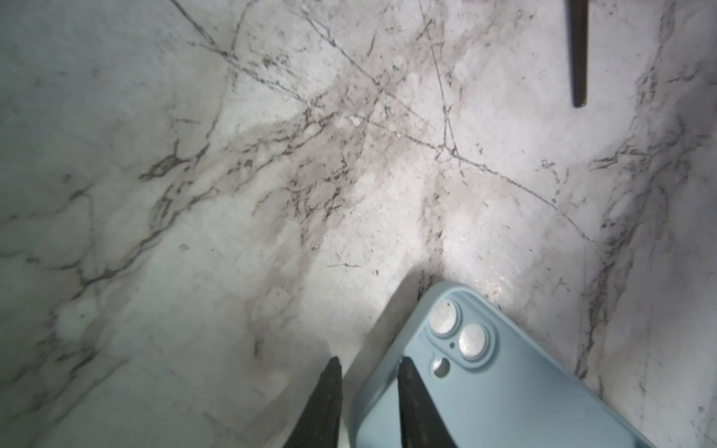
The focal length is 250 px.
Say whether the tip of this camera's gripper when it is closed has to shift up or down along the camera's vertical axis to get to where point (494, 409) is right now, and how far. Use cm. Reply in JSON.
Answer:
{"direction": "down", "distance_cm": 2.4}

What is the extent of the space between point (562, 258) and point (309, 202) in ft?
0.408

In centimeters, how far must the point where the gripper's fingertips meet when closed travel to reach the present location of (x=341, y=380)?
1.0

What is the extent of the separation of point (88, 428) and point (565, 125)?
0.225 meters

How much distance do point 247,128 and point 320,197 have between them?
0.036 metres

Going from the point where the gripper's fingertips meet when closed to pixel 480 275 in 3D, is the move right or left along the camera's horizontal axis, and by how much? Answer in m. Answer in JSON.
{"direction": "right", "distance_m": 0.051}

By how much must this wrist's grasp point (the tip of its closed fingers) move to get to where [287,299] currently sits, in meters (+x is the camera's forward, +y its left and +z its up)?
(0.001, 0.030, 0.026)

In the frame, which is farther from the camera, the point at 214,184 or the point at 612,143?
the point at 612,143

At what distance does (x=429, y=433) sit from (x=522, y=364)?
0.251ft

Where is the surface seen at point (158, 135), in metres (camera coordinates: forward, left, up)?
(0.088, 0.073, 0.031)

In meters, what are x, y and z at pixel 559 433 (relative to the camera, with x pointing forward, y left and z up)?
(0.117, -0.090, -0.089)

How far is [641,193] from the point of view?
139 millimetres

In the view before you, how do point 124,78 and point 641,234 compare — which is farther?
point 641,234

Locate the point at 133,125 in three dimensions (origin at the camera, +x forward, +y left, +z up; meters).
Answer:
(0.086, 0.081, 0.033)

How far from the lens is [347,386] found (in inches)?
3.89

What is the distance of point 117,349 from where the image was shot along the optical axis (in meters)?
0.083

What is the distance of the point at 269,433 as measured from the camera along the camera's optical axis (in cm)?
9.2

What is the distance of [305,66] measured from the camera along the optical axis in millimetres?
100

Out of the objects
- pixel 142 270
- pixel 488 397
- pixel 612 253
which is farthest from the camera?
pixel 612 253

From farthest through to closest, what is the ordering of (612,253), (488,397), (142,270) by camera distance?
1. (612,253)
2. (488,397)
3. (142,270)

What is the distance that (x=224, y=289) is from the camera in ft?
0.296

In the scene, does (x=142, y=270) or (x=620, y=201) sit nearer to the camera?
(x=142, y=270)

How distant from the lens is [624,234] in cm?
13.5

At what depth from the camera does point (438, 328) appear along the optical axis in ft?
0.355

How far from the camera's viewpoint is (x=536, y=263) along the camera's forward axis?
4.76 inches

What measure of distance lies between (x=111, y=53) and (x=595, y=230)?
0.218m

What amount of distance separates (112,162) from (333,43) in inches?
3.52
